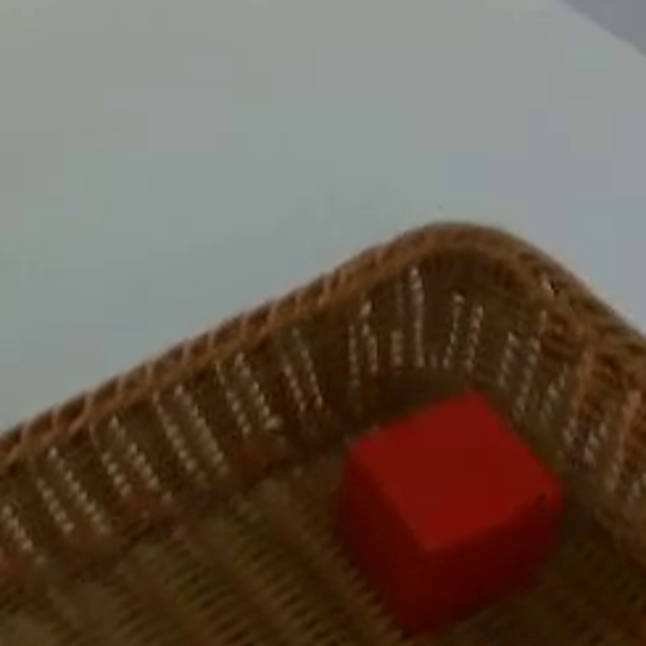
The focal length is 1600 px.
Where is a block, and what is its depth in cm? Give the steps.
Pixel: (449, 510)
Edge pixels: (351, 556), (542, 460)
Apparent span = sqrt((542 - 351)^2 + (556 - 460)^2) = 214 px
True span ≈ 7.0 cm
Distance = focal length * true span / apparent span = 1600 * 7.0 / 214 = 52.3 cm
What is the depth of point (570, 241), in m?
0.654
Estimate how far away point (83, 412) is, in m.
0.521
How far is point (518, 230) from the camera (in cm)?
65.8
